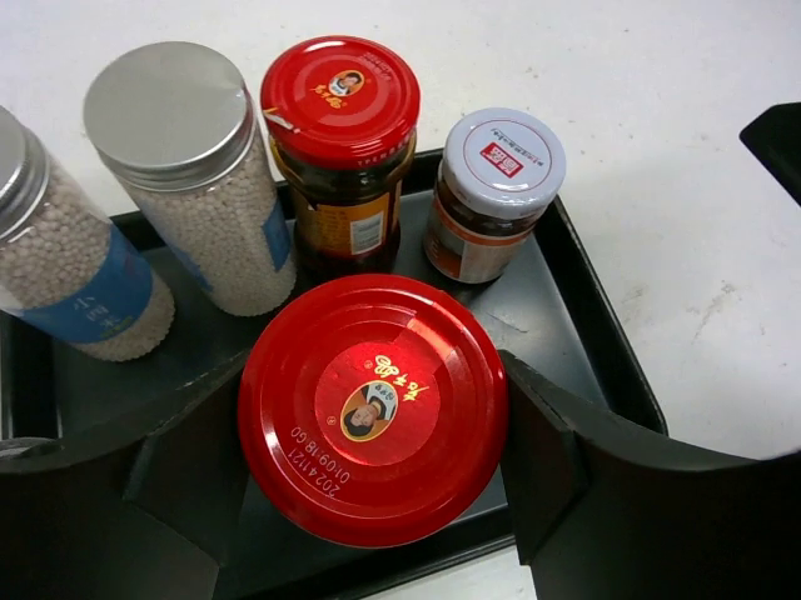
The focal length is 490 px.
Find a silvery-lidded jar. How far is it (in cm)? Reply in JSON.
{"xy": [168, 109], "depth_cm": 17.2}
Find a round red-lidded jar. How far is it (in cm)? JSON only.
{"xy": [373, 406], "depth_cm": 11.5}
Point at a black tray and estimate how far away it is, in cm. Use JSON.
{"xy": [546, 311], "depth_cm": 31.7}
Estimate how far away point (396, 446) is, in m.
0.113
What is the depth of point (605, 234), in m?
0.341
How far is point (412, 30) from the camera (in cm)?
40.1
